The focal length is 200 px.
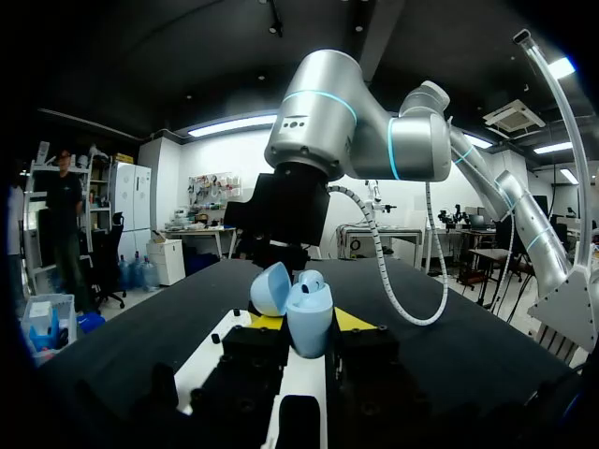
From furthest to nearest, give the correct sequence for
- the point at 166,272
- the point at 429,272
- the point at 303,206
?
the point at 429,272, the point at 166,272, the point at 303,206

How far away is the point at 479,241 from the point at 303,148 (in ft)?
12.72

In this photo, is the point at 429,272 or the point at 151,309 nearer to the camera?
the point at 151,309

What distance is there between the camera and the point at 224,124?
257.9 cm

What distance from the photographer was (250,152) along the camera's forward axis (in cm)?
314.3

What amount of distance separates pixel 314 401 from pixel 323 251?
10.002 feet

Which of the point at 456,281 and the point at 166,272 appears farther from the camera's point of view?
the point at 456,281

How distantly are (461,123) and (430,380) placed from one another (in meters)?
4.20

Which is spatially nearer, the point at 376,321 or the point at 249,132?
the point at 376,321

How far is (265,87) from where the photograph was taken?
251.1cm

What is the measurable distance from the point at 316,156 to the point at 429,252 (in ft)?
10.23

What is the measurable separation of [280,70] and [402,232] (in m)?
3.00

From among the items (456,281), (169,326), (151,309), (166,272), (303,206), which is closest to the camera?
(303,206)

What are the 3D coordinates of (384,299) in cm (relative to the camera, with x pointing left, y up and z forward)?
(-14.3, -13.0, 36.7)

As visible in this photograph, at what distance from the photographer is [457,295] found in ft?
1.11

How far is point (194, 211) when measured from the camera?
319.8 cm

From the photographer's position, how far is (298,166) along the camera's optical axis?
0.614 ft

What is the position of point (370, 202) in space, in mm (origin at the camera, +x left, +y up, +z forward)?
(-787, 460, 2639)

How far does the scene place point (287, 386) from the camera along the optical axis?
0.15 meters

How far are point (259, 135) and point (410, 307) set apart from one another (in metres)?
3.60

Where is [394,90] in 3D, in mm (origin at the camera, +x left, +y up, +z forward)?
(-1357, 2436, 2434)

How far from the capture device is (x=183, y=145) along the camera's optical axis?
3174 mm

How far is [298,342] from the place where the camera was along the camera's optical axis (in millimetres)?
98
